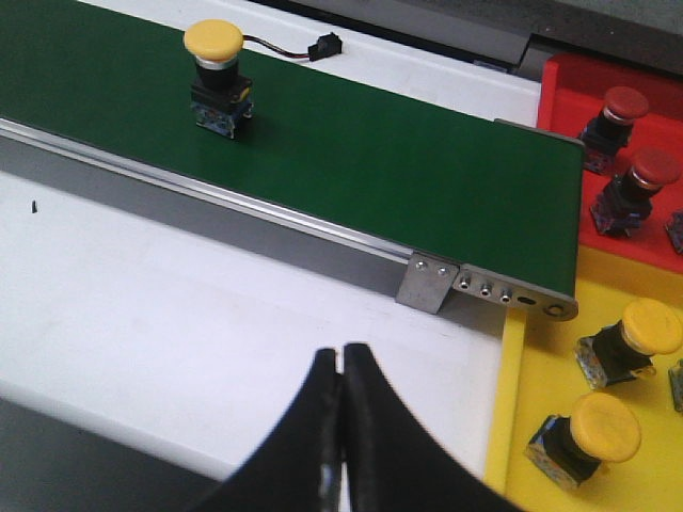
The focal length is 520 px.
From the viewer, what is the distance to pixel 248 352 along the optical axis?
37.5 cm

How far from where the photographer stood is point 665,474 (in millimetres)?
352

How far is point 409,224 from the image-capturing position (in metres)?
0.37

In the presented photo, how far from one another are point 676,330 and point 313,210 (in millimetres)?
242

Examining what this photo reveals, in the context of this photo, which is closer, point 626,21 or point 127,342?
point 127,342

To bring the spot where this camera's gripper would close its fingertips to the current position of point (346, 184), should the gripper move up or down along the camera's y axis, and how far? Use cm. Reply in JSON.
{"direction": "up", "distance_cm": 7.5}

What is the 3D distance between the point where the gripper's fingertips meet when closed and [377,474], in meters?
0.05

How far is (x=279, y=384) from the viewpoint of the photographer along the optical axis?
364 millimetres

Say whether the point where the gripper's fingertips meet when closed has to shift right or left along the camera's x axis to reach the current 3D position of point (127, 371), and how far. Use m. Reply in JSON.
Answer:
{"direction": "left", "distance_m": 0.146}

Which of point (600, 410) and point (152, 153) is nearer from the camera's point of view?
point (600, 410)

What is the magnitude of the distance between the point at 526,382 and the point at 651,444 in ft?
0.29

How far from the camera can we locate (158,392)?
353mm

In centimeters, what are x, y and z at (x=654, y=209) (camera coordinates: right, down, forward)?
(28.9, -3.1, 48.5)

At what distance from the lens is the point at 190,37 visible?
0.35m

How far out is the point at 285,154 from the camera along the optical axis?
0.39m

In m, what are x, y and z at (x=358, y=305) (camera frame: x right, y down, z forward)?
(0.016, 0.048, 0.405)

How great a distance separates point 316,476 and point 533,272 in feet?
1.03

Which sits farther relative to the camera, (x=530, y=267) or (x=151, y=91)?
(x=151, y=91)

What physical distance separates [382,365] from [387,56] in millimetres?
362

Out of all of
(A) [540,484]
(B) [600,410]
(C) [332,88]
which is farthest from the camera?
(C) [332,88]

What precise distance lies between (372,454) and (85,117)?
39.2 centimetres

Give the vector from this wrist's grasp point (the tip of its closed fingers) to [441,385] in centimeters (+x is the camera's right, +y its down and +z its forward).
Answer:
(7.0, 6.9, 25.8)

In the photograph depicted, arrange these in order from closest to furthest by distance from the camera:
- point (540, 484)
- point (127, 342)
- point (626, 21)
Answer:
1. point (540, 484)
2. point (127, 342)
3. point (626, 21)

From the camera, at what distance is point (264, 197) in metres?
0.37

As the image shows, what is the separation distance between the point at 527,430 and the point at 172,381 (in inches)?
9.60

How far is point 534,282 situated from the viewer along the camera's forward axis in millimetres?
348

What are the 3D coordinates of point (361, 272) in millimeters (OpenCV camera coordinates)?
(19, 23, 421)
